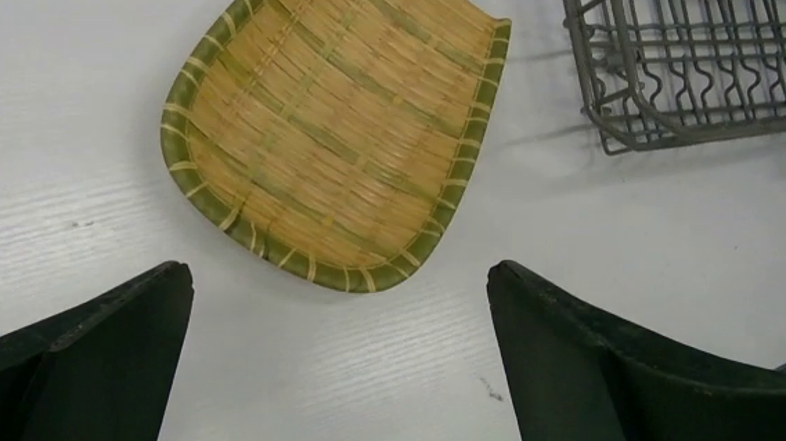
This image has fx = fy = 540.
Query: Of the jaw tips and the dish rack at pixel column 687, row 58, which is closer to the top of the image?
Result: The dish rack at pixel column 687, row 58
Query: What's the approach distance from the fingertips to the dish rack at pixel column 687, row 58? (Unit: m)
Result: 0.280 meters
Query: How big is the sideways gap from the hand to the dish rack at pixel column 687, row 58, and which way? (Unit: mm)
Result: Right by 266 millimeters
